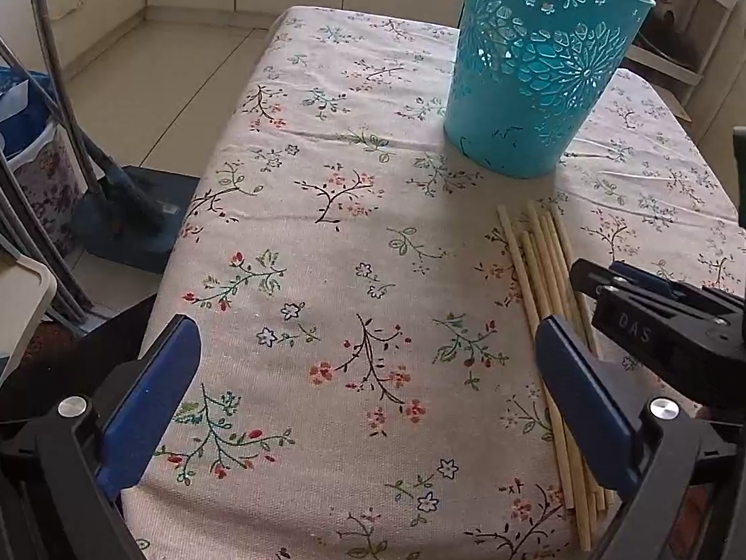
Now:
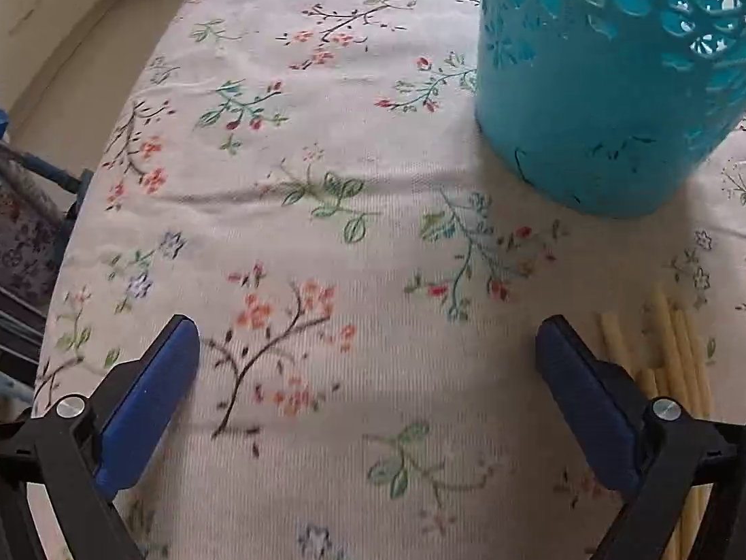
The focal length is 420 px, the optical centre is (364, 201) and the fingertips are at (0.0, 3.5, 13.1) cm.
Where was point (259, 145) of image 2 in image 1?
[336, 119]
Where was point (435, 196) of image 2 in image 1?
[421, 152]
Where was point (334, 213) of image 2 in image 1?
[374, 151]
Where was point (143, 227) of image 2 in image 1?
[274, 141]
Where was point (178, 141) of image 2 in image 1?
[290, 109]
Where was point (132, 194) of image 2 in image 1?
[266, 126]
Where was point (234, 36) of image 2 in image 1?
[315, 66]
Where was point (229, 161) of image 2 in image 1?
[321, 122]
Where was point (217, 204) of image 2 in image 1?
[315, 138]
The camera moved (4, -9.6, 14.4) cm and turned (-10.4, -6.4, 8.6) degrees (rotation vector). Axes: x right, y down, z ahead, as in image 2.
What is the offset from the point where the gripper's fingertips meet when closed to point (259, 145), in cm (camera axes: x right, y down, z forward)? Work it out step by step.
In image 1: (336, 119)
Lens distortion: small
Corrected for the turn = (336, 119) rotated by (10.4, 6.4, -8.6) degrees = (364, 39)
Shift in y = 39 - 145 = -106 px
Pixels from centre = 39 - 201 = -162 px
Depth = (focal length * move down - pixels from centre * move ahead) / shift = (420 * (-9.6) - (-162) * 14.4) / (-106) = (-4032 - (-2332.8)) / (-106) = -1699.2 / (-106) = 16.0 cm
Right of the camera = (x - centre x) * depth / focal length = (259 - 364) * 16.0 / 420 = -4.0 cm
Down from the camera = (y - centre y) * depth / focal length = (145 - 201) * 16.0 / 420 = -2.1 cm
Offset = (right, down, depth) - fingertips = (-4.0, -2.1, 16.0) - (0.0, 3.5, 13.1) = (-4.0, -5.6, 2.9) cm
Between the fingers? no
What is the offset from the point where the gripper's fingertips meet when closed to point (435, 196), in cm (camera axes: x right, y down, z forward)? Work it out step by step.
In image 1: (421, 152)
Lens distortion: small
Corrected for the turn = (421, 152) rotated by (10.4, 6.4, -8.6) degrees = (459, 58)
Shift in y = 58 - 196 = -138 px
Pixels from centre = 58 - 201 = -143 px
Depth = (focal length * move down - pixels from centre * move ahead) / shift = (420 * (-9.6) - (-143) * 14.4) / (-138) = (-4032 - (-2059.2)) / (-138) = -1972.8 / (-138) = 14.3 cm
Right of the camera = (x - centre x) * depth / focal length = (435 - 364) * 14.3 / 420 = 2.4 cm
Down from the camera = (y - centre y) * depth / focal length = (196 - 201) * 14.3 / 420 = -0.2 cm
Offset = (right, down, depth) - fingertips = (2.4, -0.2, 14.3) - (0.0, 3.5, 13.1) = (2.4, -3.7, 1.2) cm
Between the fingers? no
